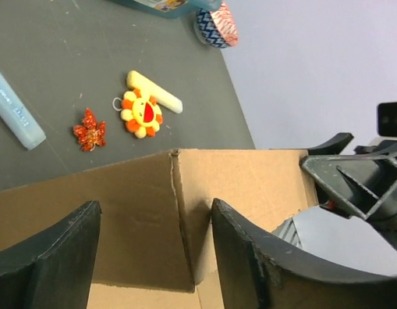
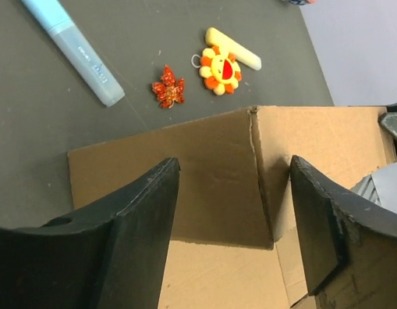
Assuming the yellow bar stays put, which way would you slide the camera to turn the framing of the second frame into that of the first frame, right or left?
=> right
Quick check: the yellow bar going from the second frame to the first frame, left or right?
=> left
